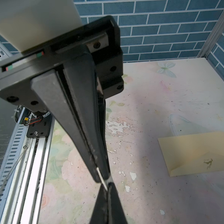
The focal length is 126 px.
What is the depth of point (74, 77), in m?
0.087
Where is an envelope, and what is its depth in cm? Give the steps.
Position in the image: (199, 153)
Edges: (200, 133), (204, 172)
Apparent size = √((204 - 200)² + (172 - 133)²) = 39 px
Real size ≈ 11.7 cm
Distance = focal length × real size / apparent size = 126 × 11.7 / 39 = 37.8 cm
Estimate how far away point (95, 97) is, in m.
0.088
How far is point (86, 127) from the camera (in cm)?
8.6
